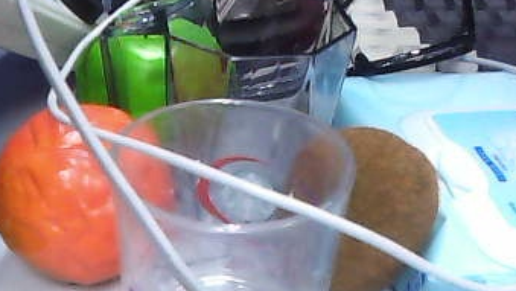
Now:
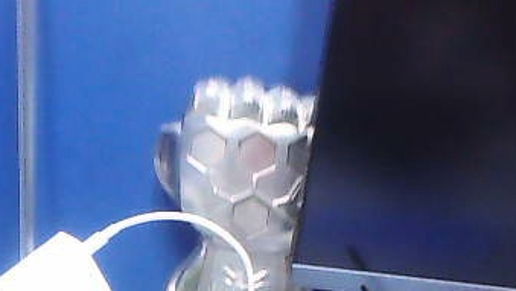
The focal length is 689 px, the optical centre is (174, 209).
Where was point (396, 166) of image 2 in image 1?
out of view
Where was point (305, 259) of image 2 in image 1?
out of view
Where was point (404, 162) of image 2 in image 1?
out of view
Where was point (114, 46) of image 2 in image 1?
out of view
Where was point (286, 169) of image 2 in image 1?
out of view
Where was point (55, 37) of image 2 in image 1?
out of view
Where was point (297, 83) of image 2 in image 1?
out of view
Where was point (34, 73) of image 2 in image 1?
out of view
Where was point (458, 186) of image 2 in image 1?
out of view
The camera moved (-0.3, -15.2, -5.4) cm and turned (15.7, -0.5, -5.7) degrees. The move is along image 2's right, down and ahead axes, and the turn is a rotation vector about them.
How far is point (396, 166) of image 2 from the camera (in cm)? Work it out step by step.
In image 1: out of view, so can't triangulate
Depth ≈ 41.2 cm
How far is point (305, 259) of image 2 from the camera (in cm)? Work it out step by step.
In image 1: out of view, so can't triangulate
Depth ≈ 44.1 cm
